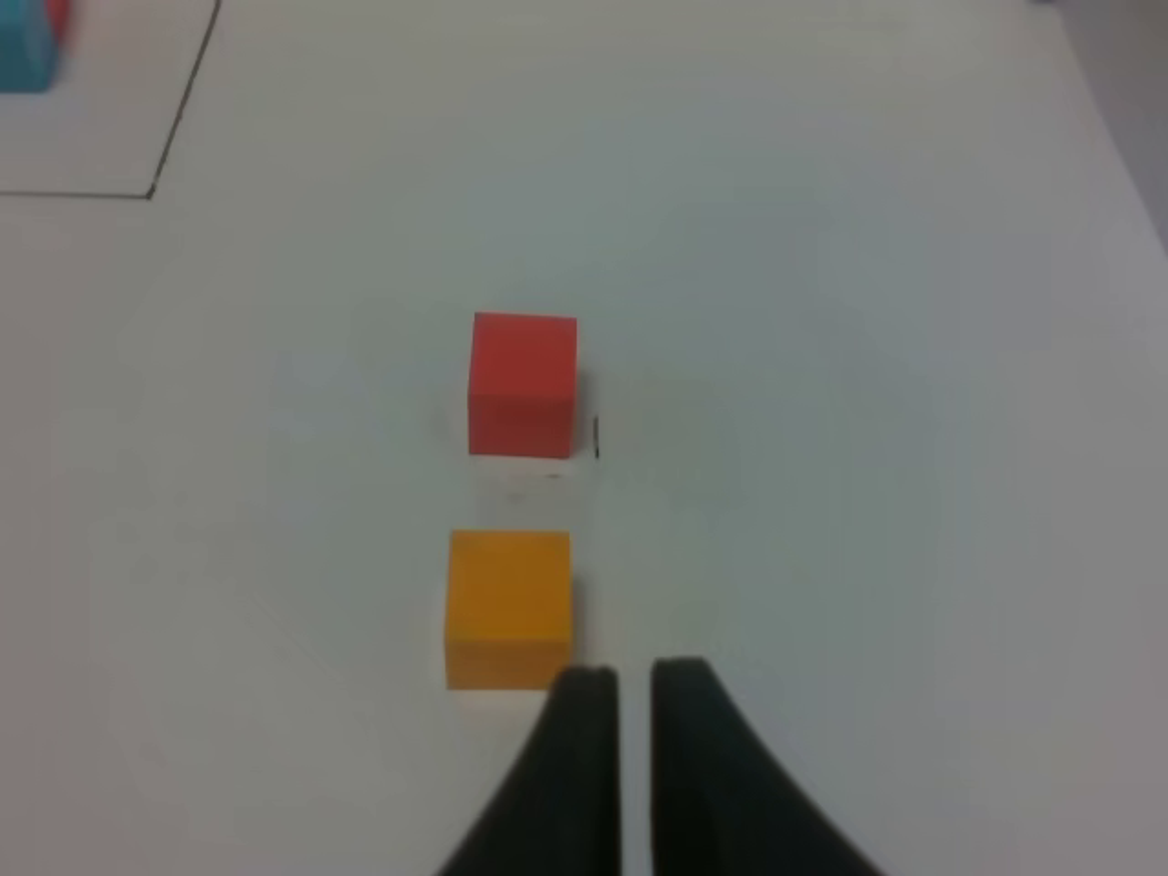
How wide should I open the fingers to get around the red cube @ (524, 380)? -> Just about 4 cm.
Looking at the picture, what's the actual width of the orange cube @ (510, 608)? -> Around 4 cm, I'd say.
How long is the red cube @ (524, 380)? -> 5 cm end to end.
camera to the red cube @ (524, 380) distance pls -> It's roughly 41 cm from the lens.
